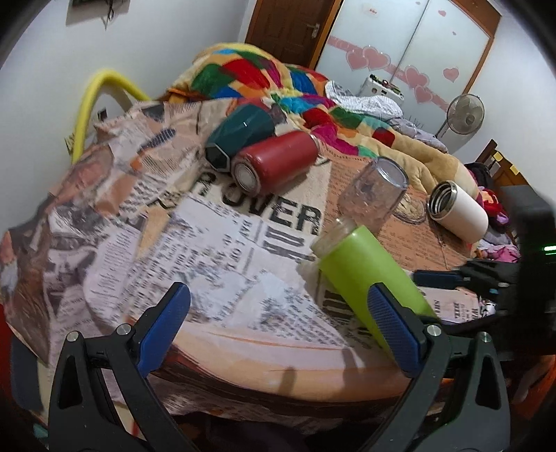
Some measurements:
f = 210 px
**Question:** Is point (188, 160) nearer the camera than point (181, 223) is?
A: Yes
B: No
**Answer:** B

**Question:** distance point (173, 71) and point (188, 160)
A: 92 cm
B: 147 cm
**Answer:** B

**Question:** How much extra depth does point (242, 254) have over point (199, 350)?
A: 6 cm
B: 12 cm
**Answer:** A

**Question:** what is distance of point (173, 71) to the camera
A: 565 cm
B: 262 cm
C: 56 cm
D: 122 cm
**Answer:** D

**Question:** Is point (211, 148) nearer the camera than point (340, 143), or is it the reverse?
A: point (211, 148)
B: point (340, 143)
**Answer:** A

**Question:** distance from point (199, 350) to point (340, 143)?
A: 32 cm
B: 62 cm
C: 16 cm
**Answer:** B

